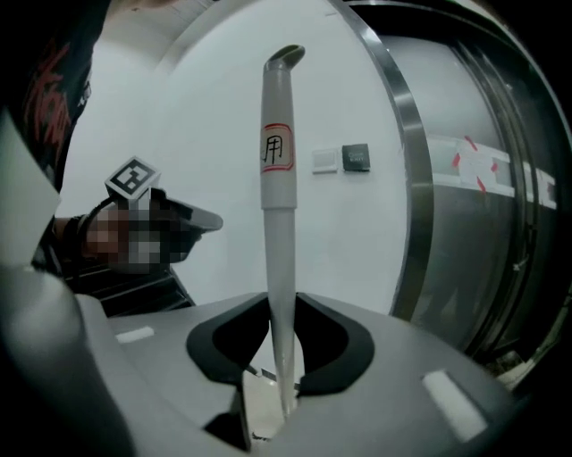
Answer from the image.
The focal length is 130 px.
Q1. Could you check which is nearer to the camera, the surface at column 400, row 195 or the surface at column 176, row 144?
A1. surface at column 400, row 195

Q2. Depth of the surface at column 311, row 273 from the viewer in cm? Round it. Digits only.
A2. 49

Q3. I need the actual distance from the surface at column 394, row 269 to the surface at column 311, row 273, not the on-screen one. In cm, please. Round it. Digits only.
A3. 29

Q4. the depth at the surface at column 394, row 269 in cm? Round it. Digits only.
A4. 37

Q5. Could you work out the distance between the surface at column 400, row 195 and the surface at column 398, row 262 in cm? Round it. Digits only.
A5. 22

